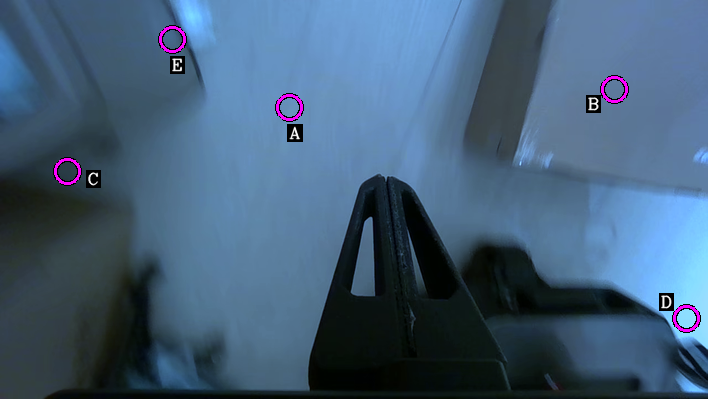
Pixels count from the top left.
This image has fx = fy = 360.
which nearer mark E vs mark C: Mark E.
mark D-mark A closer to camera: Mark A.
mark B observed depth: 458 mm.
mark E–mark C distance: 307 mm.
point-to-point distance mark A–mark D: 952 mm.
